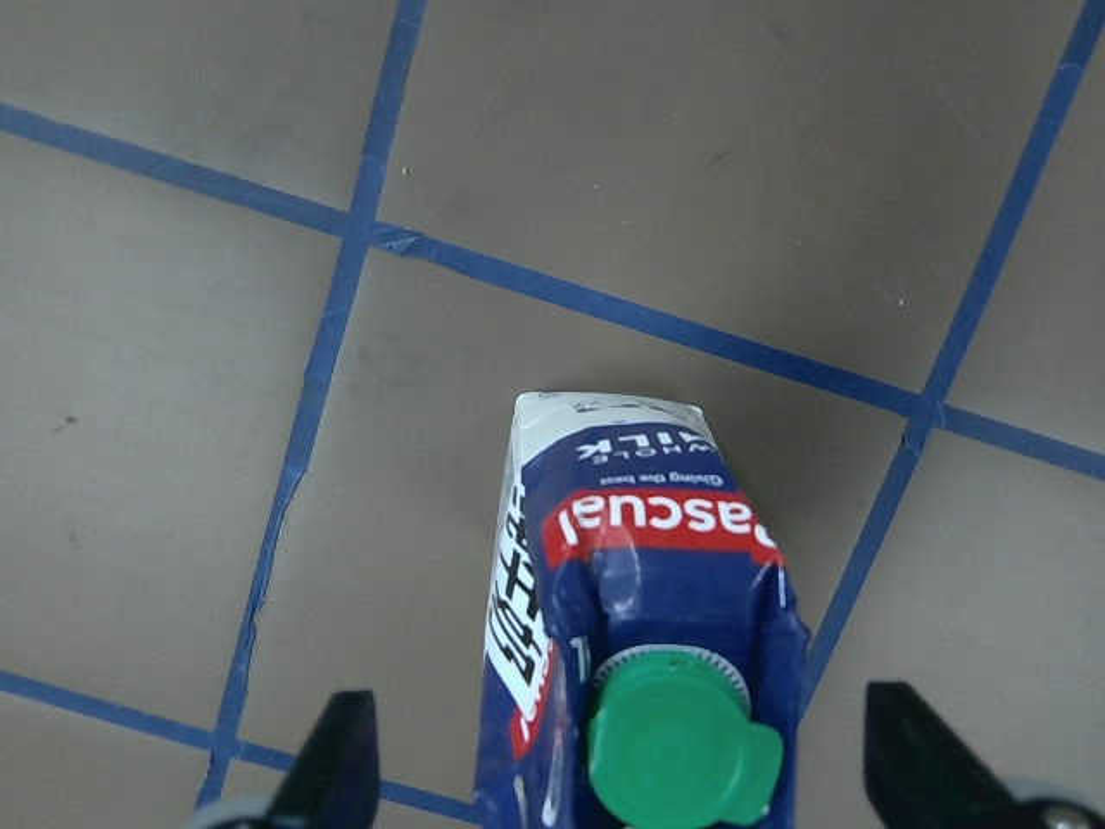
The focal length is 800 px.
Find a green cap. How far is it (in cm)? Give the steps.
Location: (677, 760)
Edges: (589, 740), (781, 740)
Apparent span = 781 - 589 = 192 px
Physical span ≈ 3.4 cm
Distance from the camera = focal length · physical span / apparent span = 800 · 3.4 / 192 = 14.2 cm
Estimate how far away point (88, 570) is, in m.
0.338
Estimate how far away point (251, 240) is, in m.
0.305
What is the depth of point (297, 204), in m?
0.301
